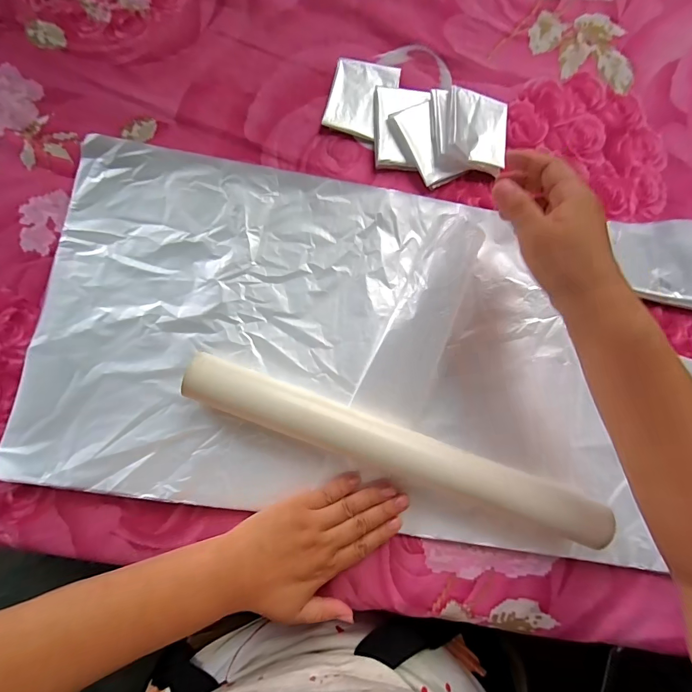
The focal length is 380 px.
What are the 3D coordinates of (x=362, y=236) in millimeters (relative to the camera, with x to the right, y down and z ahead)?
(16, -104, 357)

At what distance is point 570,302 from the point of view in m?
0.25

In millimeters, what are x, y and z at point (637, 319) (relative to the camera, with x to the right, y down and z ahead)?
(184, -17, 238)

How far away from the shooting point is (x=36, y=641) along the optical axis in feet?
0.70

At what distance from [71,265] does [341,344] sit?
9.79 inches

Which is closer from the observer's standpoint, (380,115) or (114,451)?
(114,451)

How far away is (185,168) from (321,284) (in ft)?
0.55

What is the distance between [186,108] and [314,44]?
14.8cm

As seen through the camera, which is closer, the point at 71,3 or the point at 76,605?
the point at 76,605

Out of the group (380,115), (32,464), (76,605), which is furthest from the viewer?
(380,115)

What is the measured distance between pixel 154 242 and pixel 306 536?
28.8 cm

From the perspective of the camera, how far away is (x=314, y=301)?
0.35 meters

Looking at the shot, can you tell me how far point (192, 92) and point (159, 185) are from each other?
11.1cm

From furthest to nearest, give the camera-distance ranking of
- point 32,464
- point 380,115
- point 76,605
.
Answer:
point 380,115 > point 32,464 > point 76,605

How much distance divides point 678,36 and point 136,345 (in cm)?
65.6

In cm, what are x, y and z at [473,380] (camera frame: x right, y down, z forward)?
(11.8, 3.1, 34.8)

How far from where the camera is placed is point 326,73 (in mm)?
389

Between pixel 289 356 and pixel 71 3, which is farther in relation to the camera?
pixel 71 3

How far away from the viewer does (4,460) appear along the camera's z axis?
1.001ft

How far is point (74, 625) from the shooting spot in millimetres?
222

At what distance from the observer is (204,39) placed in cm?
38.7

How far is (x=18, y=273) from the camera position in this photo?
0.34 m

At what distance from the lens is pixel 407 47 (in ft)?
1.30
